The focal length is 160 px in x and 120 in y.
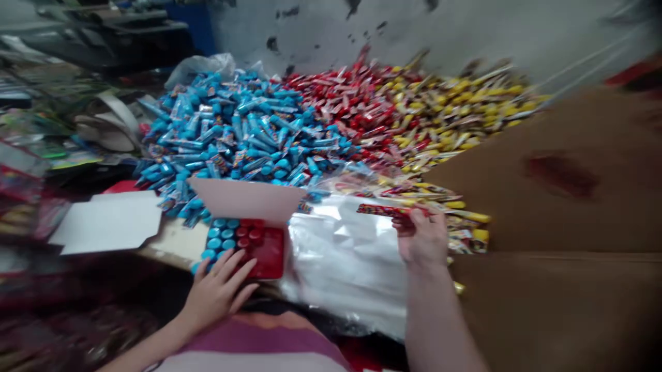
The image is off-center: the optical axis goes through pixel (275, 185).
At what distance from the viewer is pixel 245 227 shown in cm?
36.3

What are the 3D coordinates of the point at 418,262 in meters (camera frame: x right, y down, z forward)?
(0.226, 0.162, 0.256)

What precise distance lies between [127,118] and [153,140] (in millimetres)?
87

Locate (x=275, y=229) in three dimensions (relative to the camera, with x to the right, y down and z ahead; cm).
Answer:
(0.0, 15.8, 44.5)

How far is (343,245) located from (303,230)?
4.24 inches

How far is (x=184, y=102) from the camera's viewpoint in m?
0.48

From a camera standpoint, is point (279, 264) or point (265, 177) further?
point (265, 177)

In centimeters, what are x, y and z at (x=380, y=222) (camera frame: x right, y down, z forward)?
(28.4, 13.1, 43.9)

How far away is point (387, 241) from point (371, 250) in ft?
0.18

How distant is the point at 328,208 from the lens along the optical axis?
484 mm

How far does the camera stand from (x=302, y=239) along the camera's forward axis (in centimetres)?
43.0

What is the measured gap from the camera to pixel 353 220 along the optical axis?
0.45 meters

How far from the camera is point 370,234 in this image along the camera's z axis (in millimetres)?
424

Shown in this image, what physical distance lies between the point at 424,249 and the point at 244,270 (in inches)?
11.57

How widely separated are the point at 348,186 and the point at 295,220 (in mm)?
264

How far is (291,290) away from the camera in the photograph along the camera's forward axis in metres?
0.37

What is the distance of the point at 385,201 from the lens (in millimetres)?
491

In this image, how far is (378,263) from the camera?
0.39 metres

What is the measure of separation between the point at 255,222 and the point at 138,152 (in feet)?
1.51

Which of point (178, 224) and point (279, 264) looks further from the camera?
point (178, 224)
